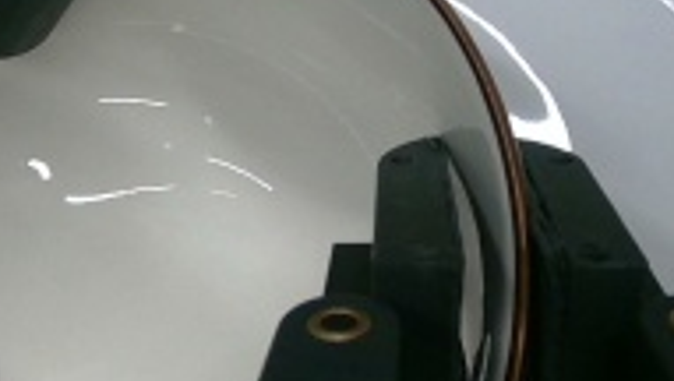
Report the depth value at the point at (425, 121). 10.0 cm
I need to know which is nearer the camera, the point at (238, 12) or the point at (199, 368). the point at (238, 12)
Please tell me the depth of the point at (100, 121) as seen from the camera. 13.7 cm
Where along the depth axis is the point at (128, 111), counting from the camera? 13.6 cm
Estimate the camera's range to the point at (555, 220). 7.7 cm
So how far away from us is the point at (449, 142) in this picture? 9.4 cm
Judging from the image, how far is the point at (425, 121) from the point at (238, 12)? 3.4 cm
